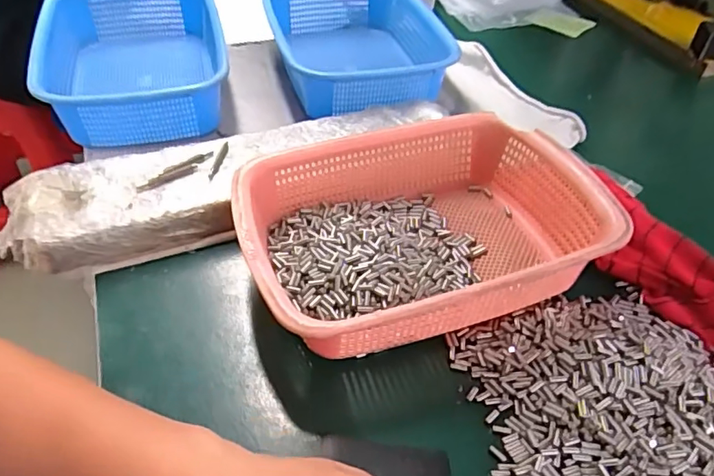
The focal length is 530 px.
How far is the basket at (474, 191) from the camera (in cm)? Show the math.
Endpoints: (250, 274), (601, 181)
Actual size ≈ 31.6 cm
Size in pixels = √((601 - 250)² + (274 - 181)²) = 363 px
Distance from the camera = focal length × actual size / size in pixels = 530 × 31.6 / 363 = 46.1 cm
